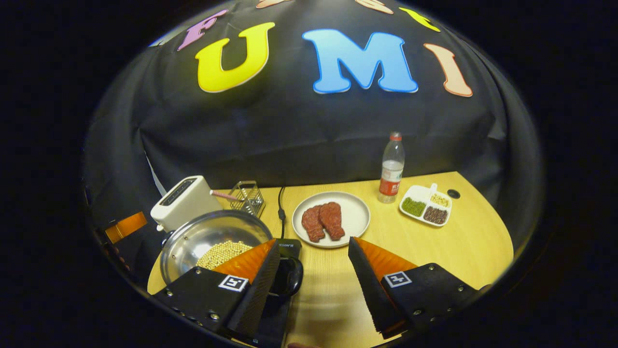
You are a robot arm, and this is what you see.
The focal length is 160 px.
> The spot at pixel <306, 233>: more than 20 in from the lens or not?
nope
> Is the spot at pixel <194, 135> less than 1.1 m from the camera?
yep
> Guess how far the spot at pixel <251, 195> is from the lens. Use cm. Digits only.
49
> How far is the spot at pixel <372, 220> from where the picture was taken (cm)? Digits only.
39
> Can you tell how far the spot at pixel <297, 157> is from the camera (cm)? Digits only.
52
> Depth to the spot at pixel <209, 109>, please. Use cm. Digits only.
40
